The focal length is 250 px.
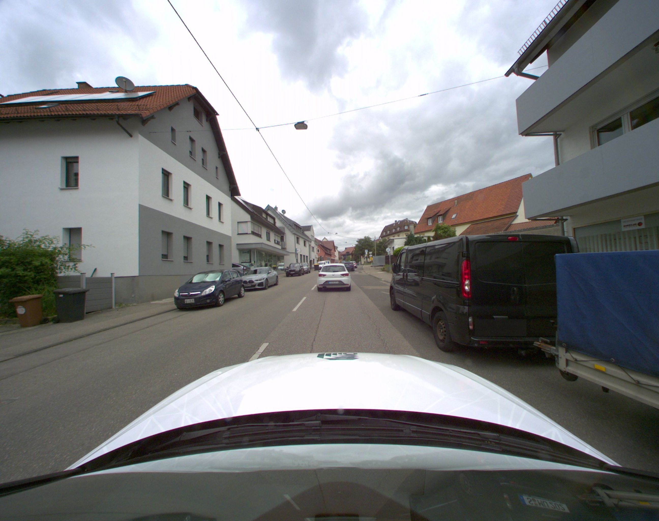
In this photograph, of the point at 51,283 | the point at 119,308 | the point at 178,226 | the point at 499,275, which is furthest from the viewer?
the point at 178,226

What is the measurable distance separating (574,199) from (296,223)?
46496mm

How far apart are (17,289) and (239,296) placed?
23.2ft

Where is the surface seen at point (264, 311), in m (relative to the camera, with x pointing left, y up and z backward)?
(2.23, -1.66, -7.85)

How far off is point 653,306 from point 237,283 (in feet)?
40.0

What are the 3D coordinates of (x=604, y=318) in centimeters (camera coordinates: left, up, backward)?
(-229, -50, -209)

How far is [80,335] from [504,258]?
31.5 feet

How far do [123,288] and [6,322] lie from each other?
3340mm

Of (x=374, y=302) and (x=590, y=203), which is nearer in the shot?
(x=590, y=203)

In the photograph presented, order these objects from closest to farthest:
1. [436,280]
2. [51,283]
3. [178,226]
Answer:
[436,280] → [51,283] → [178,226]

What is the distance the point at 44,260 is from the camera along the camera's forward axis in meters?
8.51

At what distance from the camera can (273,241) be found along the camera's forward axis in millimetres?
36423

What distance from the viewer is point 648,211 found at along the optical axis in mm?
5829

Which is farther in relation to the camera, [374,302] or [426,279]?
[374,302]

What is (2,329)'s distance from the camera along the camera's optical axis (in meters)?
7.31

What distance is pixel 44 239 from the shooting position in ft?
29.7

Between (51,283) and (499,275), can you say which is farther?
(51,283)

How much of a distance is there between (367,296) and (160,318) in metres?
7.67

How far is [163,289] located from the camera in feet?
40.9

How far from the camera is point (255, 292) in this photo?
565 inches

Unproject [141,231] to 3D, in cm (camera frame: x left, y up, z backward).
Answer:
(881, 124, -1128)

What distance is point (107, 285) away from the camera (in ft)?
31.7

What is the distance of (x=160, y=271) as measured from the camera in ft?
40.5
